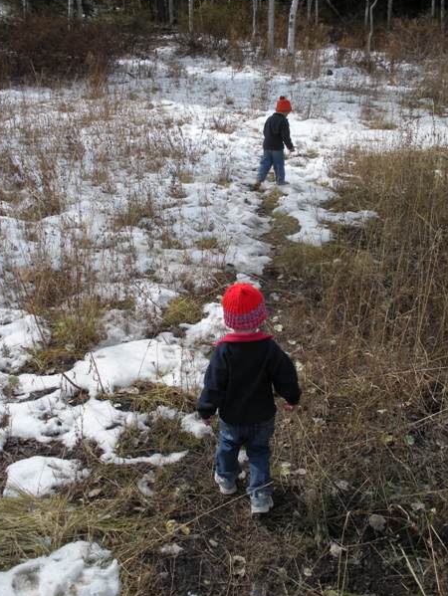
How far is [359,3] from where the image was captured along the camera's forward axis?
25.4 meters

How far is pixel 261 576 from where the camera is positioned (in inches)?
84.9

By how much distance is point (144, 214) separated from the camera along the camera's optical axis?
234 inches

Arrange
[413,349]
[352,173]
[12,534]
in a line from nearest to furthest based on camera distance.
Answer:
[12,534], [413,349], [352,173]

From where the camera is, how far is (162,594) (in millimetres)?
2065

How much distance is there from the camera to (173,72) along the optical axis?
1350 centimetres

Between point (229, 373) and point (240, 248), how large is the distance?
316 centimetres

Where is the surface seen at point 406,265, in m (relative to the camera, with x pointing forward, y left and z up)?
(4.15, -1.57, 0.28)

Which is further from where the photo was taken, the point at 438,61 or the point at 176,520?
the point at 438,61

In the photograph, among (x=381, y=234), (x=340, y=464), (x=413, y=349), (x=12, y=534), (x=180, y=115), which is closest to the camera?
(x=12, y=534)

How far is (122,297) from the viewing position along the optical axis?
14.2 ft

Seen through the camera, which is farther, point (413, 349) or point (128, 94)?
point (128, 94)

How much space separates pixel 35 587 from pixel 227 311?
140 cm

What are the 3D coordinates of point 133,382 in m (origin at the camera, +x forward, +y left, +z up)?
(3.40, 0.63, -0.59)

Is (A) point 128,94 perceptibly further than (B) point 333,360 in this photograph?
Yes

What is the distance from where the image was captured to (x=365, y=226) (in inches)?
212

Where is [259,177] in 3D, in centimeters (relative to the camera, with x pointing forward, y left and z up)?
(727, -53, 181)

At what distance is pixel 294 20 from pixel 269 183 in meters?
9.21

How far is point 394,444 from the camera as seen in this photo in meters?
2.76

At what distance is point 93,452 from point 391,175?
4.87 metres

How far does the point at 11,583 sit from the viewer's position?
6.67 feet

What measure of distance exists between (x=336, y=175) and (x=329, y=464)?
5.59 metres

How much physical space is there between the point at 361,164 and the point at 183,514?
5.91 metres
